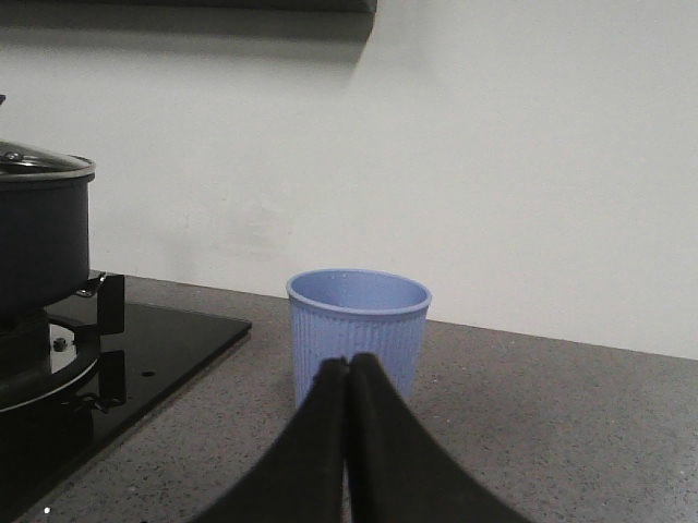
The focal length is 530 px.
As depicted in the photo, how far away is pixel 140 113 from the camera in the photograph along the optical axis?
23.80 inches

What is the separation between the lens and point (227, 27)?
0.568 m

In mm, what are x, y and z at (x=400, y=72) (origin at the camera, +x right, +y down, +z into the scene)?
(48, -179, 541)

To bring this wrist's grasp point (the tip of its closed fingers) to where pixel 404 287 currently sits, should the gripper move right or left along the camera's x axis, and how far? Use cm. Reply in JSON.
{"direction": "right", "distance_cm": 3.0}

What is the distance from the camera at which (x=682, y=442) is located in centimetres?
37.2

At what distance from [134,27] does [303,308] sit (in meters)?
0.467

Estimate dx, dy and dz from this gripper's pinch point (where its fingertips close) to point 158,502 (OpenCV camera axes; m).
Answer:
(-0.100, 0.097, 0.158)

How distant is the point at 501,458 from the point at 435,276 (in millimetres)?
254

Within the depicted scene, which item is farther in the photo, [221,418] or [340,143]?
[340,143]

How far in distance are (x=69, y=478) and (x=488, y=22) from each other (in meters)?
0.494

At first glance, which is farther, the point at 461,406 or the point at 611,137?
the point at 611,137

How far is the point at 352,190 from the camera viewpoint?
573 millimetres

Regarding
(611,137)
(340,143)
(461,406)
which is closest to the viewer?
(461,406)

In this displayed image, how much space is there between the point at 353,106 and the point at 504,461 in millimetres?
371

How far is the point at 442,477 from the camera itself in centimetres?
6.9

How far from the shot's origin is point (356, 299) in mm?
330

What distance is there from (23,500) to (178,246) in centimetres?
39.1

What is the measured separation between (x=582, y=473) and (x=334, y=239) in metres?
0.339

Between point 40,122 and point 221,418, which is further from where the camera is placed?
point 40,122

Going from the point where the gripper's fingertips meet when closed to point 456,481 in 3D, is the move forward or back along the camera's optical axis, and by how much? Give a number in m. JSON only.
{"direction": "back", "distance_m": 0.049}

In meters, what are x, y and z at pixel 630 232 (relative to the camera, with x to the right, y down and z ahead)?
(0.267, -0.017, 0.518)

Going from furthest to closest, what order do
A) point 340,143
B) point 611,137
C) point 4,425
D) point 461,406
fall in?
point 340,143, point 611,137, point 461,406, point 4,425

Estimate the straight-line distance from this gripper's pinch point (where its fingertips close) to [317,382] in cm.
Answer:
2.2

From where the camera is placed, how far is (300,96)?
1.860 ft

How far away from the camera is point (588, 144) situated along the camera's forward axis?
1.675ft

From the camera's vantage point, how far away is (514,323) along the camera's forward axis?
22.08 inches

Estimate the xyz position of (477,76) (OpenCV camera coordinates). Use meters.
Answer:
(0.121, -0.169, 0.524)
